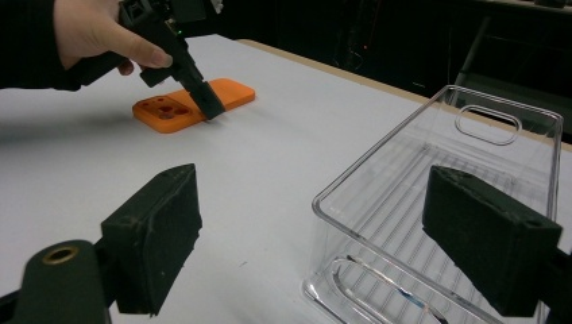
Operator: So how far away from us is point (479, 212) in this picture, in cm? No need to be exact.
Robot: 8
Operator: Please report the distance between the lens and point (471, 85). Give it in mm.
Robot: 1535
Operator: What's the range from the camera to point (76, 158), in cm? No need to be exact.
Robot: 28
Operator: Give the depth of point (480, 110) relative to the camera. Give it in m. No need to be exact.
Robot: 0.29
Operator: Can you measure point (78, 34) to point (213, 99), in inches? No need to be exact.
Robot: 5
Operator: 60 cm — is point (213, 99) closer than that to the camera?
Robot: yes
